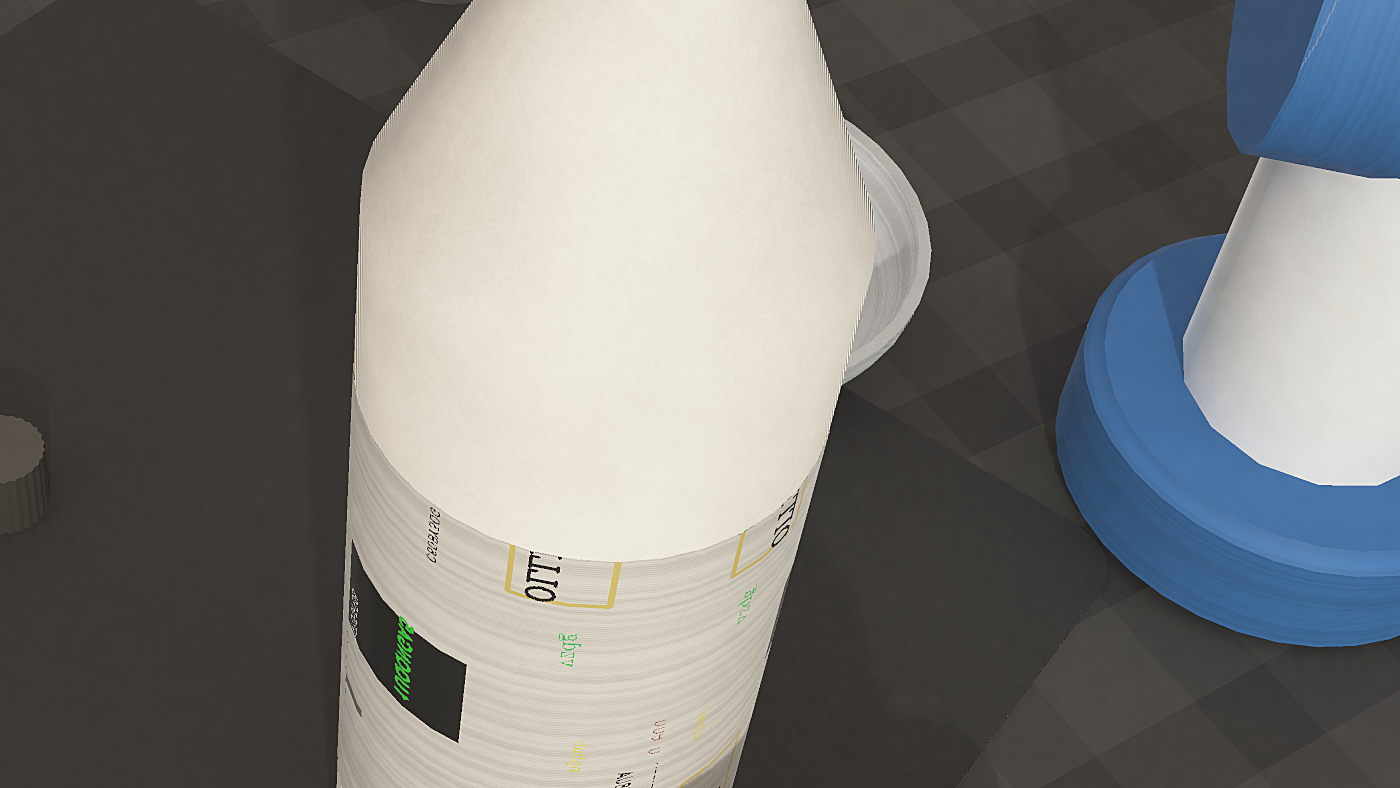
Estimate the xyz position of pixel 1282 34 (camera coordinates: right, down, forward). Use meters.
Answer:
(0.113, -0.070, 0.459)

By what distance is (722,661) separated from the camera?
1.261 ft

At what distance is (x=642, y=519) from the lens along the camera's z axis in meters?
0.34

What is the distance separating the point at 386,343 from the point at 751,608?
7.8 centimetres

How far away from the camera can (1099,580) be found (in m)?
0.55

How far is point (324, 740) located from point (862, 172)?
0.20m

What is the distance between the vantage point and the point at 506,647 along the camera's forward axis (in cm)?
36.7

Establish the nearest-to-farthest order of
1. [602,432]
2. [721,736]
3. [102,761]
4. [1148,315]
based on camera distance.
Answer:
[602,432] < [721,736] < [102,761] < [1148,315]

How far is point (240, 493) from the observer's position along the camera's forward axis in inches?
21.11

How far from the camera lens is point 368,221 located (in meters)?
0.34

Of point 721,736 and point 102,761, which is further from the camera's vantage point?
point 102,761

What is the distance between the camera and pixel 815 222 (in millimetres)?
325

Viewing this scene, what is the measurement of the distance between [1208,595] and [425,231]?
27.4 centimetres

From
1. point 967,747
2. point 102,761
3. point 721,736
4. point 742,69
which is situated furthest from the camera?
point 967,747

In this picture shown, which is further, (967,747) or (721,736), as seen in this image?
(967,747)

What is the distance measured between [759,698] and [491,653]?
0.16 metres

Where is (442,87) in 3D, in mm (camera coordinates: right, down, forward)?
(-35, -42, 323)

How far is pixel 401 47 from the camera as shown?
645mm

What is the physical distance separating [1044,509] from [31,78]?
28.4cm

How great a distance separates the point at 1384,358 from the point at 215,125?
0.984 ft

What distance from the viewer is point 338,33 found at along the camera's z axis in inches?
25.40

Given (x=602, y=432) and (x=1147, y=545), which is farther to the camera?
(x=1147, y=545)

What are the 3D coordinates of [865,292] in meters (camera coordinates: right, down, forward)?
(0.024, -0.015, 0.345)
